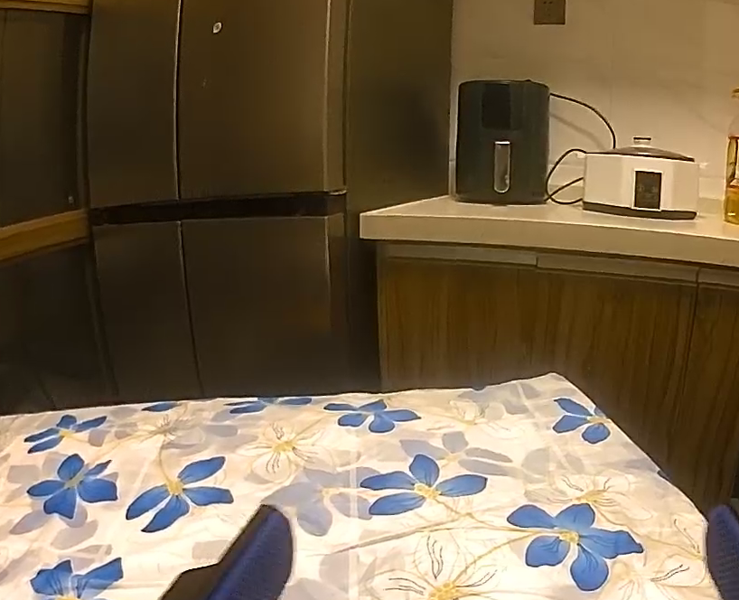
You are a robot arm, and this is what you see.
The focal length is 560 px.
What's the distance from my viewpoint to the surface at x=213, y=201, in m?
About 1.073 meters.
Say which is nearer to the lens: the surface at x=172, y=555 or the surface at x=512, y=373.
The surface at x=172, y=555.
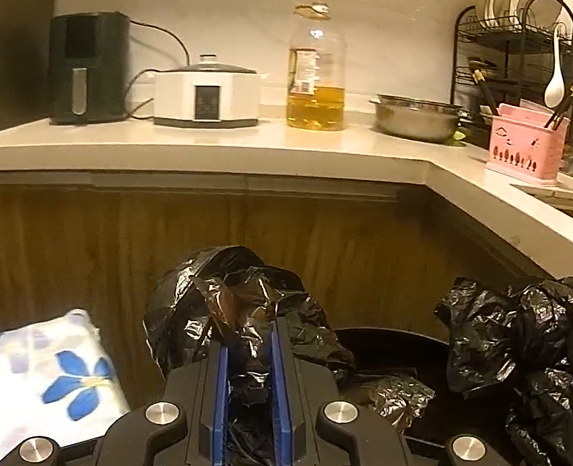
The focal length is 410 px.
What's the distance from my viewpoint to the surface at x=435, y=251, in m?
About 0.746 meters.
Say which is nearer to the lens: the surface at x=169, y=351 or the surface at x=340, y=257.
The surface at x=169, y=351.
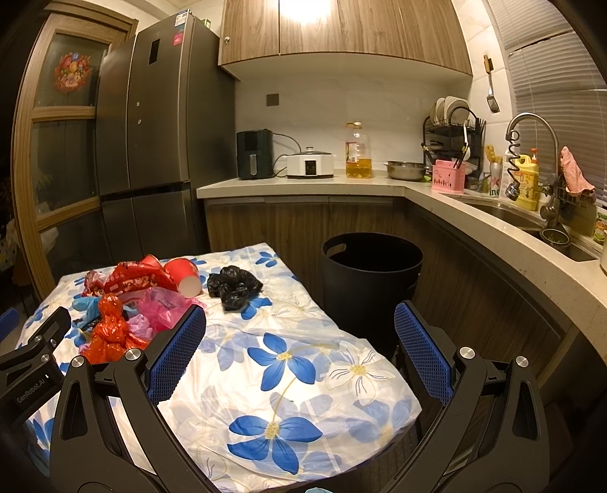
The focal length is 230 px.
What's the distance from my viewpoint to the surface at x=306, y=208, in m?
About 1.025 meters.
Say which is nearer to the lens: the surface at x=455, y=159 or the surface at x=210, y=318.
The surface at x=210, y=318.
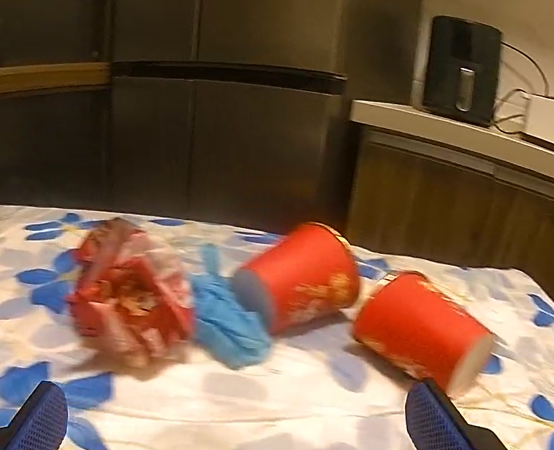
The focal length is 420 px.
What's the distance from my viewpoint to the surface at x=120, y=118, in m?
About 1.153 meters.
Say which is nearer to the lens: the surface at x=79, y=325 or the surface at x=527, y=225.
The surface at x=79, y=325.
